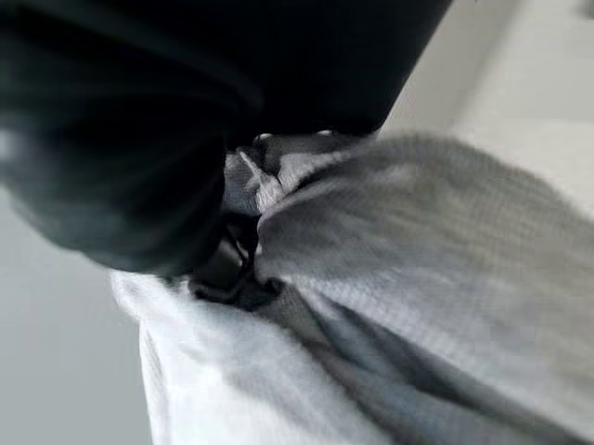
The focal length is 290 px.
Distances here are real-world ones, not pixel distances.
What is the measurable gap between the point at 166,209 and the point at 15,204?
42mm

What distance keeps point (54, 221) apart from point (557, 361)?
165 millimetres

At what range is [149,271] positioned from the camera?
3.13 inches

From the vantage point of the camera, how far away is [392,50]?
64mm

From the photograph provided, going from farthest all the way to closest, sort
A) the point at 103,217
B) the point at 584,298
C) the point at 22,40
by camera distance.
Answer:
the point at 584,298
the point at 103,217
the point at 22,40

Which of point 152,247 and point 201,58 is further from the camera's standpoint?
point 152,247

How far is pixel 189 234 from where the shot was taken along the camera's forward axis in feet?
0.233

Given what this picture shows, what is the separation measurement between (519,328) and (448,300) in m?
0.031

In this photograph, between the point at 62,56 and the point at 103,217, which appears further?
the point at 103,217

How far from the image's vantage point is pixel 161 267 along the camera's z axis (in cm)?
7.8

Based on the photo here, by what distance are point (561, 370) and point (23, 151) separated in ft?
0.546

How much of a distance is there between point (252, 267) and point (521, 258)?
0.119m

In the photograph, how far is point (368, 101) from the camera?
7.9 centimetres

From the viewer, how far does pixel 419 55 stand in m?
0.072

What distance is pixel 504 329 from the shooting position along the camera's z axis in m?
0.110

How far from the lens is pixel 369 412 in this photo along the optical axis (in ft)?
0.257

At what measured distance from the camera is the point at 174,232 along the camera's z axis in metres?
0.067

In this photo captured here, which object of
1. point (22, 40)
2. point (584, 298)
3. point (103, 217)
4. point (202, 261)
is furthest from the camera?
point (584, 298)

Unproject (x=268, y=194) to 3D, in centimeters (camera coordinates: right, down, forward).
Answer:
(-0.4, -1.3, 9.2)

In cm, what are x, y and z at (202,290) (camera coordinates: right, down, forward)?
(-2.3, 1.6, 8.6)

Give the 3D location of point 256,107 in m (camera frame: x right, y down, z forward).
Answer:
(-0.006, -0.030, 0.067)

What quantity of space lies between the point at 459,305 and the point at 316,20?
10.6cm

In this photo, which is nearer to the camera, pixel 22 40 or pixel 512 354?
pixel 22 40
